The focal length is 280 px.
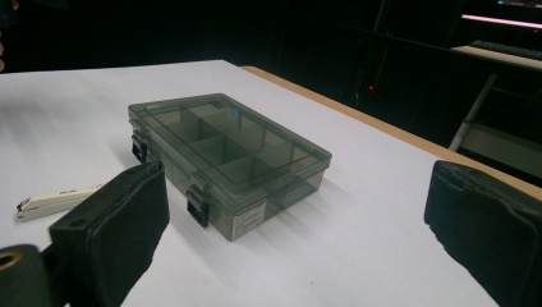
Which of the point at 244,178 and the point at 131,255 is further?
the point at 244,178

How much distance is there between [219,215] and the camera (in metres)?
0.224

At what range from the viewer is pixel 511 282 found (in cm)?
6.3

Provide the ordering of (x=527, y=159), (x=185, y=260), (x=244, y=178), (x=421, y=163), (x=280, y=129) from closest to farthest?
(x=185, y=260) → (x=244, y=178) → (x=280, y=129) → (x=421, y=163) → (x=527, y=159)

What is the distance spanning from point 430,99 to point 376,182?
1.473 meters

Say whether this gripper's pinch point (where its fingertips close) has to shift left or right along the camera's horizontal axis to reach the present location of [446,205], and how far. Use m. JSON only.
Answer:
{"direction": "right", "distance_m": 0.043}

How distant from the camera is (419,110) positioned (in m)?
1.564

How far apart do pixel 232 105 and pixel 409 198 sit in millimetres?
251

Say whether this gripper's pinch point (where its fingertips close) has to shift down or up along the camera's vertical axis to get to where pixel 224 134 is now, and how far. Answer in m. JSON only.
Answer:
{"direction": "up", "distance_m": 0.029}

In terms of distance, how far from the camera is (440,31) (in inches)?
51.47

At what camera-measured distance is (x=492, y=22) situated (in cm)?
119.7

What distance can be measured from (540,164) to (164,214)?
195.8cm

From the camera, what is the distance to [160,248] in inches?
8.49

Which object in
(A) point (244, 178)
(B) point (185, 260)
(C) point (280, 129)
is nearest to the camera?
(B) point (185, 260)

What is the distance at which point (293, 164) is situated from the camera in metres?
0.260

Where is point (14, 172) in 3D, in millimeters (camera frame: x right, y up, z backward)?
(-247, -17, -266)

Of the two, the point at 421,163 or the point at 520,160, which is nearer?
the point at 421,163

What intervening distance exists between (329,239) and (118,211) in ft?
0.715

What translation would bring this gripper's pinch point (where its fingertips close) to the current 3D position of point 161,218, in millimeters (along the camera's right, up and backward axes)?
(-40, -10, 33)

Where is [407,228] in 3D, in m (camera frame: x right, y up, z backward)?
(0.138, -0.074, -0.278)

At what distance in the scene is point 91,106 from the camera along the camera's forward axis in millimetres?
408

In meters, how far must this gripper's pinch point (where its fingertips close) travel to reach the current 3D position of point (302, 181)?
0.149

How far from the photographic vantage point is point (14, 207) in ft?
0.752

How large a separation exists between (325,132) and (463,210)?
37.1cm

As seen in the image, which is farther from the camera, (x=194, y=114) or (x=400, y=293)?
(x=194, y=114)

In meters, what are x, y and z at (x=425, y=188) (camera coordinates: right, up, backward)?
(0.193, -0.043, -0.344)

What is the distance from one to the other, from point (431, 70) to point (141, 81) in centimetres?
148.3
